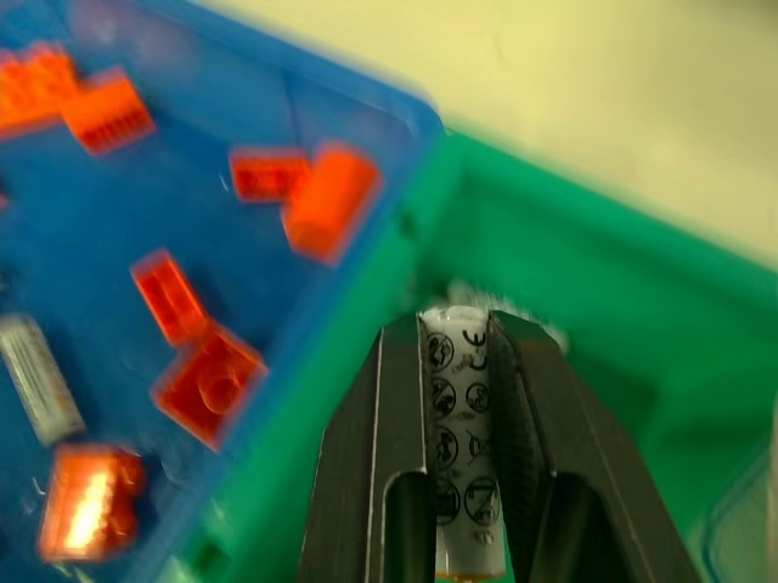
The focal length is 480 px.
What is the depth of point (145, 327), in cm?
19.2
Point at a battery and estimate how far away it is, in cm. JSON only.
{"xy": [46, 400], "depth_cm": 18.1}
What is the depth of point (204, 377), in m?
0.18
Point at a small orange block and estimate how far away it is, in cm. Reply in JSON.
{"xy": [90, 522], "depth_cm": 15.8}
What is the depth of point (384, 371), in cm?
7.2
